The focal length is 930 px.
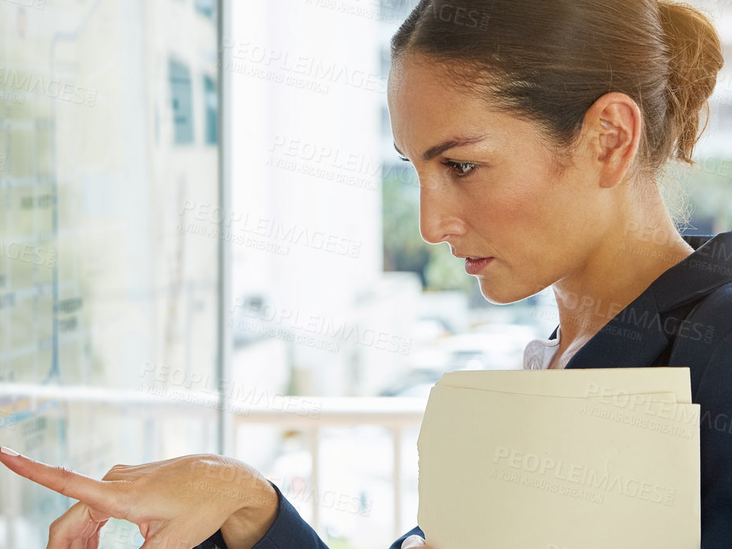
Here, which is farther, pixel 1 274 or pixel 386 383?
pixel 386 383

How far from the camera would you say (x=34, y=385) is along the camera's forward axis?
111 cm

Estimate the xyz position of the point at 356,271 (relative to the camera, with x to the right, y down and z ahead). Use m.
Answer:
(-0.15, -0.05, 12.97)

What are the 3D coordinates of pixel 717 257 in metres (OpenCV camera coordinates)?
(0.26, -0.01, 0.73)

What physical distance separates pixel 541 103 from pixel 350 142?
434 inches

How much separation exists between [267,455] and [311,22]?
24.4 ft

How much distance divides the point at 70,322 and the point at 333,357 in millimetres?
10680

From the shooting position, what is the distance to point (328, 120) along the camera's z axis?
1150 centimetres

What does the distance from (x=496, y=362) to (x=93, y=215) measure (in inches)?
310

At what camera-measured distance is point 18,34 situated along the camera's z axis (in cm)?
103

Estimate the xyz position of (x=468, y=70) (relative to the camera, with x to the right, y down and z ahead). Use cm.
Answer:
(8, -15, 71)

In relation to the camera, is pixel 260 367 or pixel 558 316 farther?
pixel 260 367

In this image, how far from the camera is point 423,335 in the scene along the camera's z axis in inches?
490

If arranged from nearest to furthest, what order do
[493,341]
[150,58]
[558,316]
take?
[558,316] < [150,58] < [493,341]

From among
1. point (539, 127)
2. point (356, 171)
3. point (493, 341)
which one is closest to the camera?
point (539, 127)

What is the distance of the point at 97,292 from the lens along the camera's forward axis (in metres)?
1.25

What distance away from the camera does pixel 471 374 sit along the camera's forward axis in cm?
73

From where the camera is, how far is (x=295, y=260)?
12.9 m

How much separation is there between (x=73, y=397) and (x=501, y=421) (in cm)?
69

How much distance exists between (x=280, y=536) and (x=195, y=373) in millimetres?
739

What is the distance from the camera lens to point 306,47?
1197cm

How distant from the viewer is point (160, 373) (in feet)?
4.72
